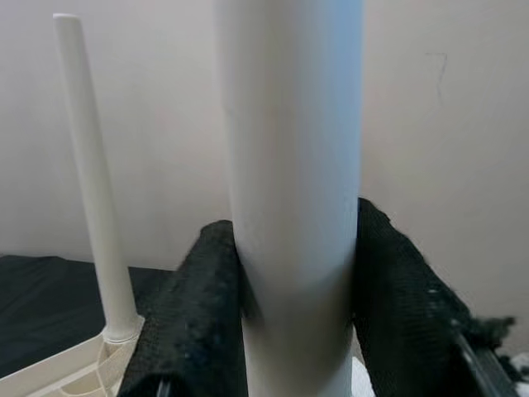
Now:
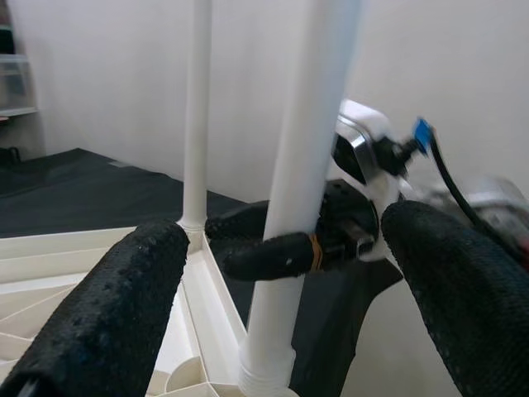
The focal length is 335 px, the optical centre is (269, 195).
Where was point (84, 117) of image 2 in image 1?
out of view
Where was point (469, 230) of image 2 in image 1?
on the gripper
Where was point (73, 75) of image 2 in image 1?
out of view
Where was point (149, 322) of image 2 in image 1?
on the gripper
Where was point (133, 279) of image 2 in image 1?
on the gripper
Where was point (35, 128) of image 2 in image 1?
out of view
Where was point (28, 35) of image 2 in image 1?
out of view
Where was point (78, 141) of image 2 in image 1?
out of view
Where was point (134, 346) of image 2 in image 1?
on the gripper
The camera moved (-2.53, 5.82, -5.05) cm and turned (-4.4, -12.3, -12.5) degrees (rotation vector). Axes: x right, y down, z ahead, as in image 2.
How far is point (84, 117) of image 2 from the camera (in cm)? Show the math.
Match in image 1: out of view, so can't triangulate
Depth ≈ 86.1 cm
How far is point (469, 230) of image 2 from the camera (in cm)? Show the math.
Match in image 1: it moves with the camera, so can't triangulate
Depth ≈ 7.7 cm
